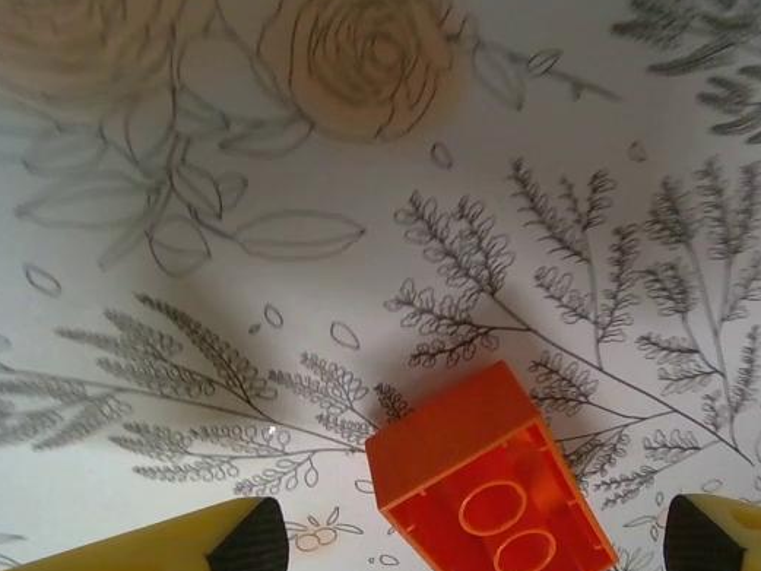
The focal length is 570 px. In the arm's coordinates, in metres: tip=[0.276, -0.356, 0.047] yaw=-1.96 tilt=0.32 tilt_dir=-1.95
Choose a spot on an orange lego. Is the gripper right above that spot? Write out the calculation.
Orange lego: at (488, 495)
Going straight down, the gripper lands at: (459, 489)
Error right in the image ≈ 0.006 m
Error up in the image ≈ -0.005 m
Image right, in the arm's axes = (cos(yaw), sin(yaw)) = (cos(-1.96), sin(-1.96)) = (-0.379, -0.925)
Image up, in the arm's axes = (-sin(yaw), cos(yaw)) = (0.925, -0.379)
Move = error right * image right + error up * image up = 0.006 * (-0.379, -0.925) + (-0.005) * (0.925, -0.379) = (-0.007, -0.004) m
Goal = tip + move = (0.276, -0.356) + (-0.007, -0.004) = (0.269, -0.360) m
Distance to move = sqrt((-0.007)^2 + (-0.004)^2) = 0.008 m
Lined up (within 0.02 m)? 0.008 < 0.02, so yes
